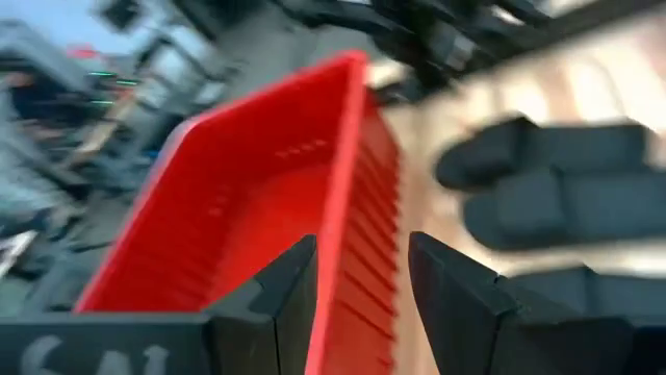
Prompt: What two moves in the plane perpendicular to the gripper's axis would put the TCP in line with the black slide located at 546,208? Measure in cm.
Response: The alignment correction needed for the black slide located at 546,208 in the gripper's frame is 22.6 cm to the right and 9.1 cm down.

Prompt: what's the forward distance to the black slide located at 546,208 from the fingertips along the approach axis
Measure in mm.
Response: Approx. 249 mm.

